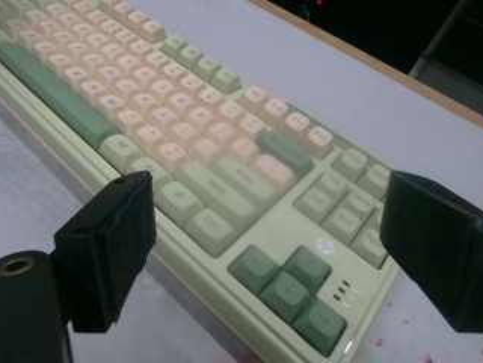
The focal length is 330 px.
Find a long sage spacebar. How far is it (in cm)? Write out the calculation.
Position in the image: (68, 105)
Edge pixels: (44, 103), (63, 83)
Size in the image = sqrt((63 - 44)^2 + (103 - 83)^2) = 28 px
Real size: about 1.7 cm
Distance from the camera = focal length * real size / size in the image = 330 * 1.7 / 28 = 20.0 cm
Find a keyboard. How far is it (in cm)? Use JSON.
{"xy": [129, 102], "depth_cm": 21.5}
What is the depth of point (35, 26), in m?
0.251
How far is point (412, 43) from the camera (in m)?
1.474
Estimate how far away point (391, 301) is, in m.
0.191
